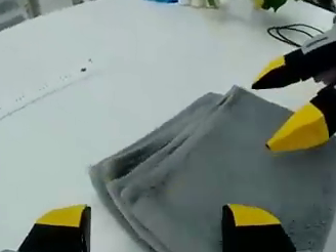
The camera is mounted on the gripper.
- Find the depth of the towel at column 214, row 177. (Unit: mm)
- In this image, the depth of the towel at column 214, row 177 is roughly 187 mm.
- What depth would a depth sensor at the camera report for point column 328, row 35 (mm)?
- The distance from the camera to point column 328, row 35 is 182 mm.
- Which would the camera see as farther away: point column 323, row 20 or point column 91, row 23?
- In this photo, of point column 323, row 20 and point column 91, row 23, the more distant one is point column 323, row 20.
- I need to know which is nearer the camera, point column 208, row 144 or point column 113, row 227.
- Comparing point column 208, row 144 with point column 113, row 227, the nearer to the camera is point column 113, row 227.
